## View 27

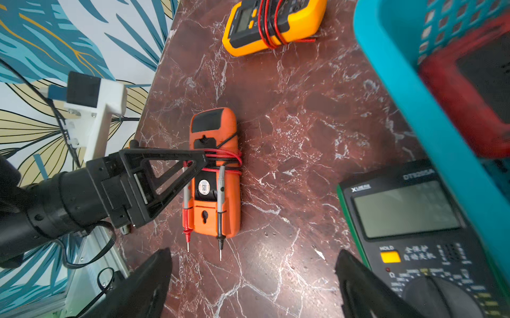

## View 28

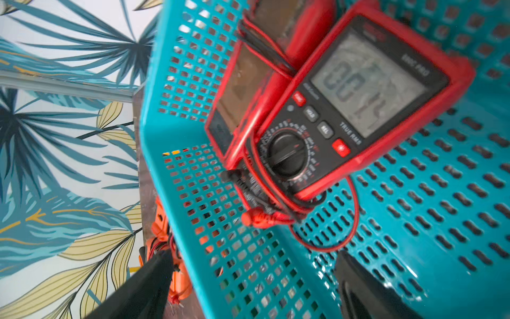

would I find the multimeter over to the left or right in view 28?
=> Right
